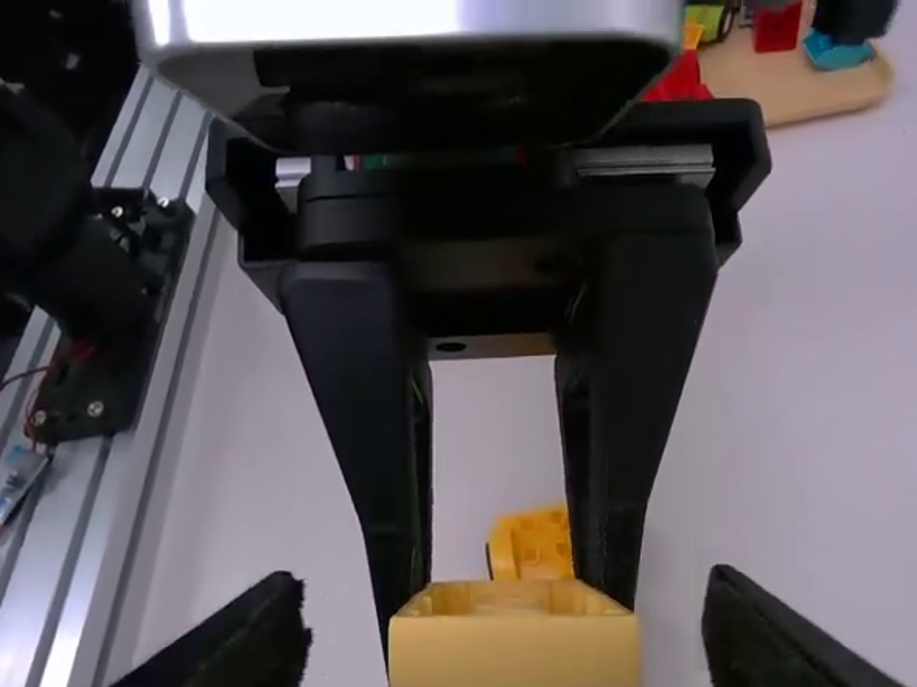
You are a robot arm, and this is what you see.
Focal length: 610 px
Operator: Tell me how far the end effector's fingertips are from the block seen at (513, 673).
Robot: 18 millimeters
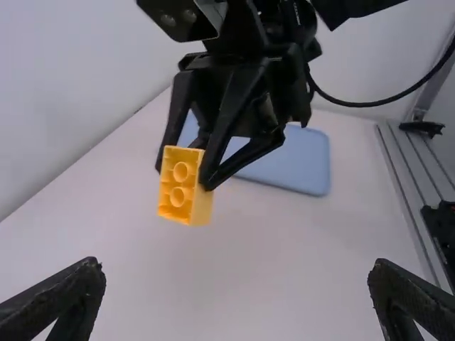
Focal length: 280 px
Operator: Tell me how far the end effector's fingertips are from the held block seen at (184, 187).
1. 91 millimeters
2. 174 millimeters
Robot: 1
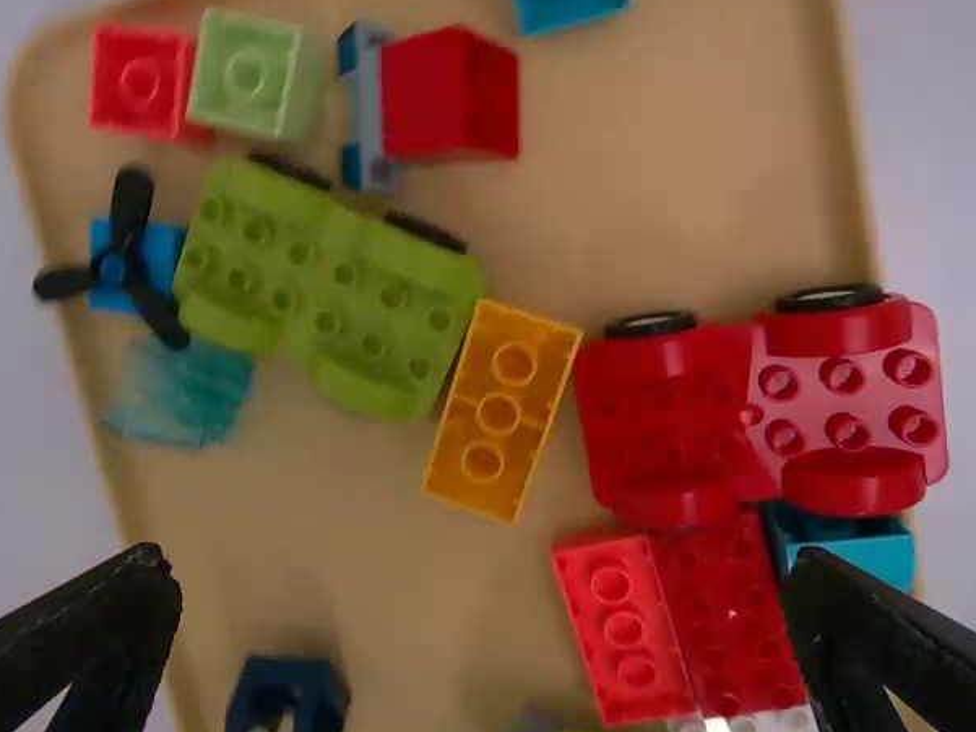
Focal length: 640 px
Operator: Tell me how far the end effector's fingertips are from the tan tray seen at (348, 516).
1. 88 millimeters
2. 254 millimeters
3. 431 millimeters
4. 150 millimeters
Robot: 4
